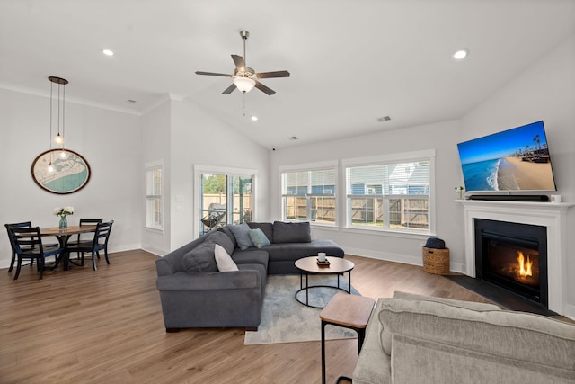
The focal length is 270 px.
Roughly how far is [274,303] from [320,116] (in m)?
3.64

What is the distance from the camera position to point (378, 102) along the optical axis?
4523mm

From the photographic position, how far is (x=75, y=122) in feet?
19.1

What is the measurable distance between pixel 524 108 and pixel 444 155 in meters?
1.43

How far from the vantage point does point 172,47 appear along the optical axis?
3729 mm

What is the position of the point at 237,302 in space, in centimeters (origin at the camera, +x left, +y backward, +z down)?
(50, -266, 111)

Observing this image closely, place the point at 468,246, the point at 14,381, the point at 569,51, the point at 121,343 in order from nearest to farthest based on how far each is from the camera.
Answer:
the point at 14,381, the point at 121,343, the point at 569,51, the point at 468,246

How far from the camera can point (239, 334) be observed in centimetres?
265

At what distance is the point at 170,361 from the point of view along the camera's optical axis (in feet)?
7.30

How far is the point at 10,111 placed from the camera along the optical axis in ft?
16.8

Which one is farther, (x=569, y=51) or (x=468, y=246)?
(x=468, y=246)

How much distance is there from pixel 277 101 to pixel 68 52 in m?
3.26

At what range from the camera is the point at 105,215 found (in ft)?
20.4

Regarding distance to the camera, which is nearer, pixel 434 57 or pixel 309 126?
pixel 434 57

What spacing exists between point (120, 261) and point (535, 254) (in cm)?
696

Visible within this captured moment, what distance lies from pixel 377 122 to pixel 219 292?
4270 mm

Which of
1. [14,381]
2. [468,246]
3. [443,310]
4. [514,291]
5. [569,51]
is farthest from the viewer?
[468,246]

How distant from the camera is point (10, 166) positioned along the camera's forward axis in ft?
16.8

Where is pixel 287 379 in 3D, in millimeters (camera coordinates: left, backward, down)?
(3, -2014, 1415)

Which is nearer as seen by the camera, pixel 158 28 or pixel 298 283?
pixel 158 28

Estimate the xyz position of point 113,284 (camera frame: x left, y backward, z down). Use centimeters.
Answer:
(267, -409, 142)

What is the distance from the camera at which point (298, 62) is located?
3838 mm

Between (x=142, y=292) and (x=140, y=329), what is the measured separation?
1.15 metres
